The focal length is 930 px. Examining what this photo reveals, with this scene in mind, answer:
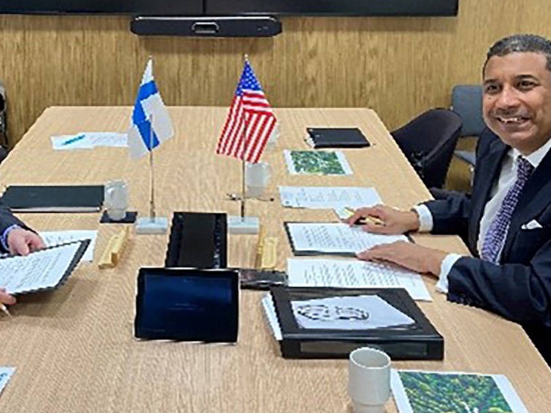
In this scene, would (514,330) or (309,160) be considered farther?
(309,160)

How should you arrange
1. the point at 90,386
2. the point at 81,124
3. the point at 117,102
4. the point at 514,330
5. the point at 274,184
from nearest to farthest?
the point at 90,386 < the point at 514,330 < the point at 274,184 < the point at 81,124 < the point at 117,102

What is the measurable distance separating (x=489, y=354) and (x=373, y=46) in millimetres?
3496

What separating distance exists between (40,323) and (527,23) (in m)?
3.88

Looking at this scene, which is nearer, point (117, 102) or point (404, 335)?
point (404, 335)

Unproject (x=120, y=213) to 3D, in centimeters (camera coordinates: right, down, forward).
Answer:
(-44, 2, 264)

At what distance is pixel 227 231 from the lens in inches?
101

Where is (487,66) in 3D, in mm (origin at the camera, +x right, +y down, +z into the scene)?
(518, -343, 2342)

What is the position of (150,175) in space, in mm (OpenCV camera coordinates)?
(-398, -99, 2973)

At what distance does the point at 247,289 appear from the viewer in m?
2.17

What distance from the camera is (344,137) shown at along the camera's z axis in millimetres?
3682

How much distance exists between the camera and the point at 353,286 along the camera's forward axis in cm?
216

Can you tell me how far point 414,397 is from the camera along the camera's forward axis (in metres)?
1.67

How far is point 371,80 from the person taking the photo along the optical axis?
5.21 meters

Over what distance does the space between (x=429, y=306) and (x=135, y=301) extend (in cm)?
65

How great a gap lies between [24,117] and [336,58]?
177 centimetres

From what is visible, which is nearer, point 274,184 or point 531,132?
point 531,132

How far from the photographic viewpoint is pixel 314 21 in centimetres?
509

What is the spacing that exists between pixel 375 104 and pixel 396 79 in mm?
173

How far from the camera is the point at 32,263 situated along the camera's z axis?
85.6 inches

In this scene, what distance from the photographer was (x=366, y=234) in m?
2.56

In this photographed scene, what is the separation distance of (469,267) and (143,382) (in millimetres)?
829

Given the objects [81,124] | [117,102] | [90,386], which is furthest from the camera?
[117,102]
